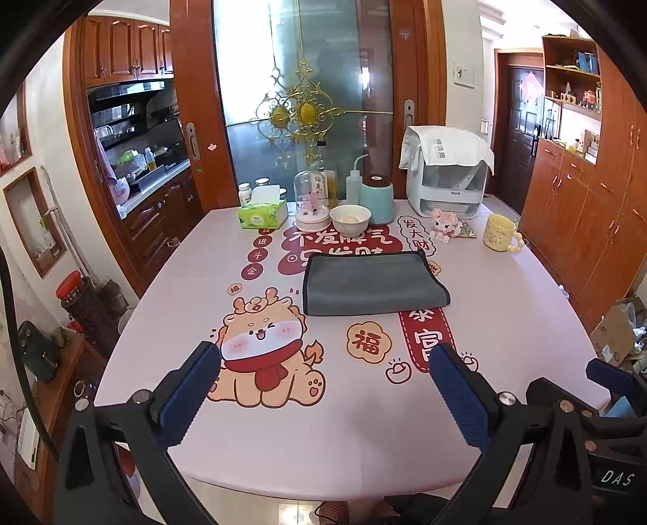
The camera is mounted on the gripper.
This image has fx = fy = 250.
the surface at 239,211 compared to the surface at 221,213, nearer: the surface at 239,211
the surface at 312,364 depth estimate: 398 millimeters
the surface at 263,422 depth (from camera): 322 millimeters
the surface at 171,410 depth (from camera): 62 millimeters
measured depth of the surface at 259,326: 468 millimeters
